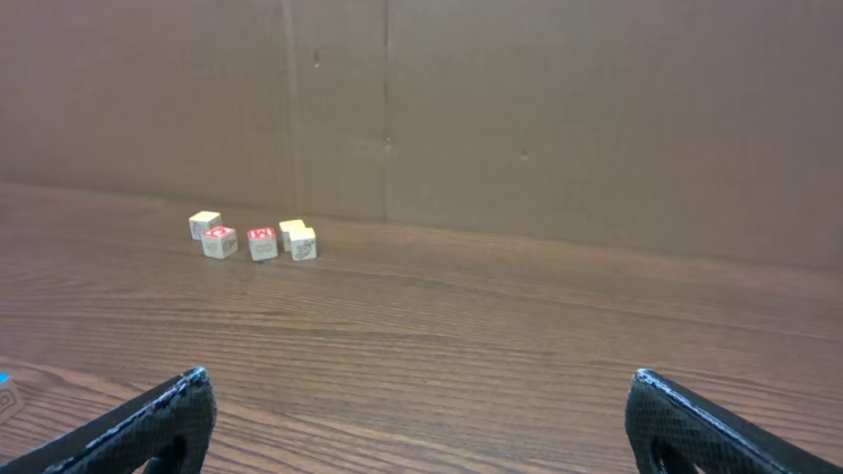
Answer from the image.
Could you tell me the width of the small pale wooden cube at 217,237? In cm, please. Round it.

I'd put it at 4 cm.

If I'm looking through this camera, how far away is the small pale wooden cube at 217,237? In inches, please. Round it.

Close to 21 in.

